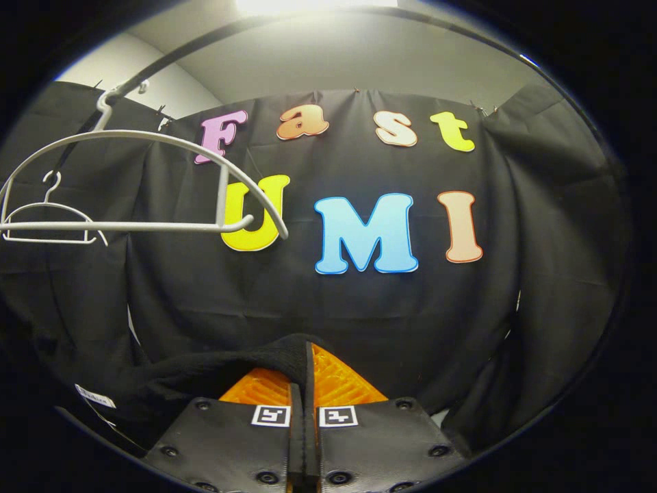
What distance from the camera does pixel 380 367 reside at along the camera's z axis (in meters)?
0.70

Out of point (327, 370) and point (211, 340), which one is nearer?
point (327, 370)

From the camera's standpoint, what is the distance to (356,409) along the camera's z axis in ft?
0.20

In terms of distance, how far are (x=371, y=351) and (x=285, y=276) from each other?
44.7 centimetres

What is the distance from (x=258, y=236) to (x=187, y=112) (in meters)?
1.74

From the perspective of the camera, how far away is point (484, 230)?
682mm

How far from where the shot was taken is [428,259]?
2.313ft

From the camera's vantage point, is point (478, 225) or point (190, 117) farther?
point (190, 117)

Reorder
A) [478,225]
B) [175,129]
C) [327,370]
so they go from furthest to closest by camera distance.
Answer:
1. [175,129]
2. [478,225]
3. [327,370]

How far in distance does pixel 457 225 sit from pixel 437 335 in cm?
46.3

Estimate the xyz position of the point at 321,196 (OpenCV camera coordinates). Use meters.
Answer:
(-0.020, -0.199, 0.756)

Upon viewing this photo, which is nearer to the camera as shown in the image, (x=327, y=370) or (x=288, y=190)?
(x=327, y=370)

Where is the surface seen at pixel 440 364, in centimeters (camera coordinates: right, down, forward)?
(48.0, 53.9, 69.4)

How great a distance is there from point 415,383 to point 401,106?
1.37 metres

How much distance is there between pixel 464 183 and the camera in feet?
2.32

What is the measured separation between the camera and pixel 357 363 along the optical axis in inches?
27.81

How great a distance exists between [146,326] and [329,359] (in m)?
1.04

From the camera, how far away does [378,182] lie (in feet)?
2.44

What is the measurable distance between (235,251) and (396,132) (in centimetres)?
83.0

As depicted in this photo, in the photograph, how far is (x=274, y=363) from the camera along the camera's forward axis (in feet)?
0.33

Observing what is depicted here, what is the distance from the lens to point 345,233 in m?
0.74

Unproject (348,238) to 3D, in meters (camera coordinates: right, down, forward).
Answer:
(0.067, -0.030, 0.738)

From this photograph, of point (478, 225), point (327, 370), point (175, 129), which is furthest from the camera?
point (175, 129)
